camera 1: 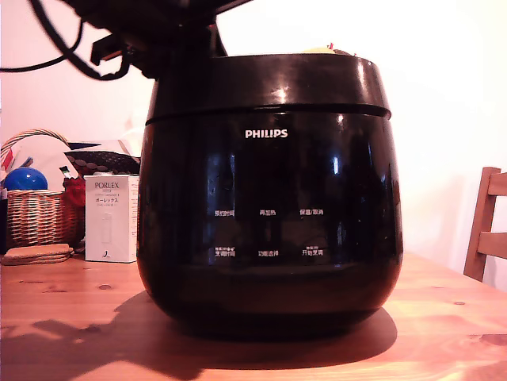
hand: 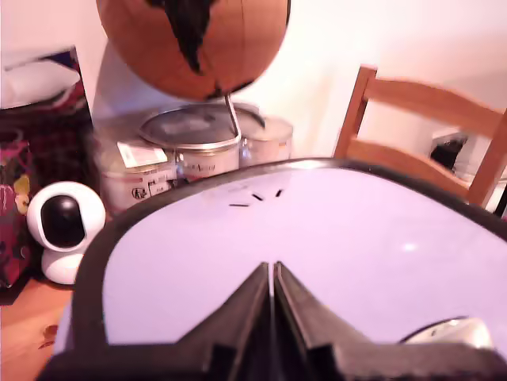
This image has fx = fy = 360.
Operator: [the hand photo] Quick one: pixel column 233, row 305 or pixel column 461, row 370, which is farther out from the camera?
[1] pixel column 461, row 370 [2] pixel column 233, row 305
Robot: 2
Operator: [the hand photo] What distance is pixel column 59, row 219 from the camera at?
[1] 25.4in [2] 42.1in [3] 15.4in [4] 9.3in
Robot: 3
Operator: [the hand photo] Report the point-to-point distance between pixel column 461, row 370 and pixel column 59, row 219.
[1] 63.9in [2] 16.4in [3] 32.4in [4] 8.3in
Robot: 2
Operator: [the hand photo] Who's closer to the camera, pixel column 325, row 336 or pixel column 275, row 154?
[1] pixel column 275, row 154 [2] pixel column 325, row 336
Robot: 2
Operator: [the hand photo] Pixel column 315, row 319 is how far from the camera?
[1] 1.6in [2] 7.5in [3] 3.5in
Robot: 3
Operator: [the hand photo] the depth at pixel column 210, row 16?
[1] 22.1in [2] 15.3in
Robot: 2
